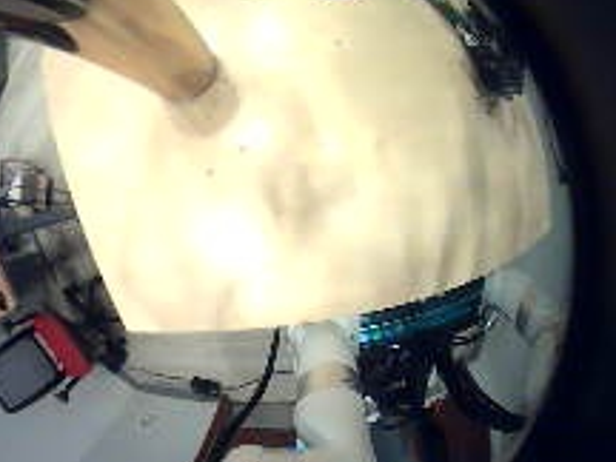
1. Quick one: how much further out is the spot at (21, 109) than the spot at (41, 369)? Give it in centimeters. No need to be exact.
7
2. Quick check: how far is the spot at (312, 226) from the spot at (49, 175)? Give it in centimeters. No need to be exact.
184
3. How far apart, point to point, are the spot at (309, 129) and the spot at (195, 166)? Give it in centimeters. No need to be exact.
17
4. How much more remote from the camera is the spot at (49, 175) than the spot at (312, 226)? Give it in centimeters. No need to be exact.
39
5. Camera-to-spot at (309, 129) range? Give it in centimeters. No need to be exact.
29
